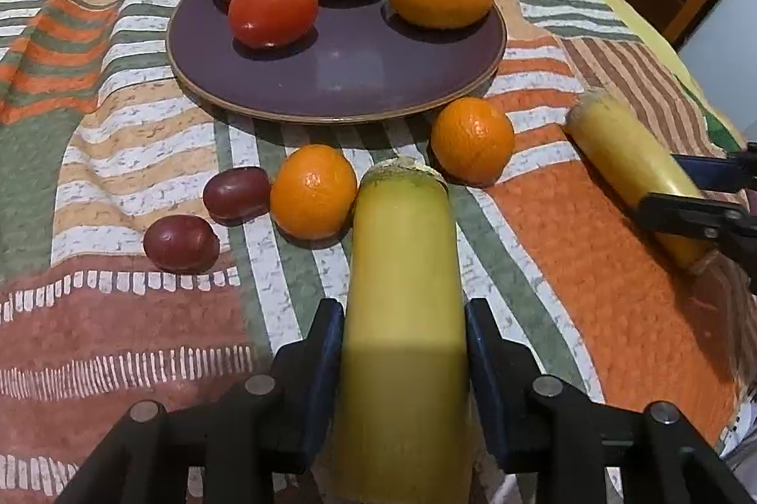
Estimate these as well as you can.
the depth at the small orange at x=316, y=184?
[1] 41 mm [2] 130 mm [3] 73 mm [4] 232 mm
[2] 130 mm
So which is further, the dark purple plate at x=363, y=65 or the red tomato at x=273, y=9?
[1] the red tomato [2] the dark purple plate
[2] the dark purple plate
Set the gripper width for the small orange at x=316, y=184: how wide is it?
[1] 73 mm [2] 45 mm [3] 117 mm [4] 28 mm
[4] 28 mm
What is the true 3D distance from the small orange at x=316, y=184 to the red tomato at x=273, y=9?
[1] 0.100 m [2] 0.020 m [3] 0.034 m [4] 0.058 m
[1] 0.100 m
